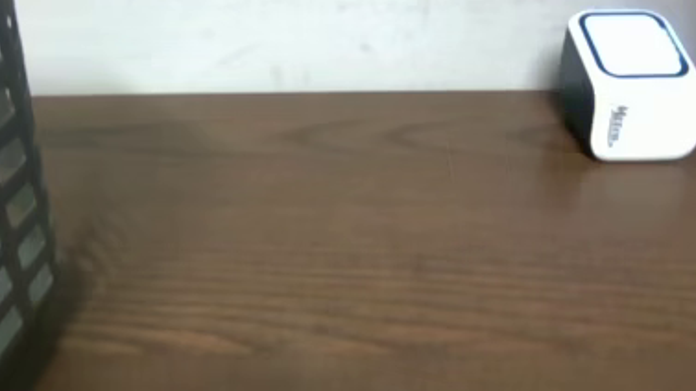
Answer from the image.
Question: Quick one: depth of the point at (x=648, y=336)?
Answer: Around 326mm.

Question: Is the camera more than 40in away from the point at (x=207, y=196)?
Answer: no

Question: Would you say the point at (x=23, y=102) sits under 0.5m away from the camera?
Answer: yes

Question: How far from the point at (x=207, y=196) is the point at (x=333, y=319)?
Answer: Looks like 162mm.

